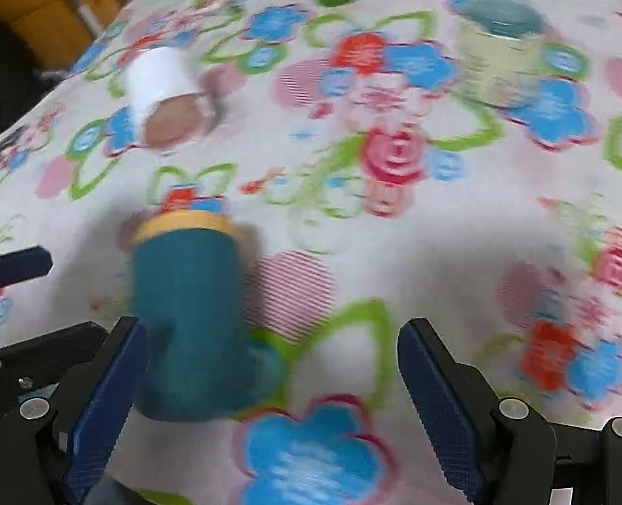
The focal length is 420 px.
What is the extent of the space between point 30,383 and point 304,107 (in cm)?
28.0

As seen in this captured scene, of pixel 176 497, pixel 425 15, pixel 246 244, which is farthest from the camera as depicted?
pixel 425 15

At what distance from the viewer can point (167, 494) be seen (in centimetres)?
20.3

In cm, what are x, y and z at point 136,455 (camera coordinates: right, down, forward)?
(-10.3, 12.8, 21.8)

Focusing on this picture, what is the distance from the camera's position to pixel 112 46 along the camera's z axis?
0.486 metres

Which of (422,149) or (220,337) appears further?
(422,149)

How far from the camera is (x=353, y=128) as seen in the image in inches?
11.73

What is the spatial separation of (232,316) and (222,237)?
0.045m

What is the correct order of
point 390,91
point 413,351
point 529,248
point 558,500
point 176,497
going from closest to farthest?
point 413,351, point 558,500, point 176,497, point 529,248, point 390,91

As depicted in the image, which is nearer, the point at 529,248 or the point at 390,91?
the point at 529,248

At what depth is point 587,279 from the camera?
0.204 metres

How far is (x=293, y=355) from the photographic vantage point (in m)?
0.230

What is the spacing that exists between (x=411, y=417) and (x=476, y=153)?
0.174 metres

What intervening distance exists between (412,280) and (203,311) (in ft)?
0.382

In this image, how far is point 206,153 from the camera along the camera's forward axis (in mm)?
324

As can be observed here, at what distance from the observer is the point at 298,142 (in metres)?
0.304

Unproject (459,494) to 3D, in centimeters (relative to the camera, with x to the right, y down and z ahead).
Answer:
(7.6, 12.1, 17.3)

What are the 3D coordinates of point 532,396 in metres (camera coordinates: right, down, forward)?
(0.116, 0.076, 0.186)

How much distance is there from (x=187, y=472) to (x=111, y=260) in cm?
17.2

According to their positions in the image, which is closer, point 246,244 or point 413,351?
point 413,351

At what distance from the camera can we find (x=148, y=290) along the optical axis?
204 mm

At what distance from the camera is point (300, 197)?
28.0cm

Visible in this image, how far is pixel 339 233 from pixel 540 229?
12.7cm
